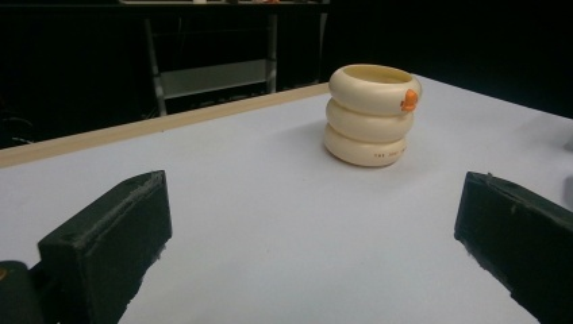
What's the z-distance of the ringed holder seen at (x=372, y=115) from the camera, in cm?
31.0 cm
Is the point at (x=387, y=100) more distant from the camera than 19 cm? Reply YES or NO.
YES
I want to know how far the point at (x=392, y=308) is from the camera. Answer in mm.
200 mm
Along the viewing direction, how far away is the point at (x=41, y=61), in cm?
117.2 cm
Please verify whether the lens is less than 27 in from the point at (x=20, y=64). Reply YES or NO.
NO
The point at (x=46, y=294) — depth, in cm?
5.1 cm
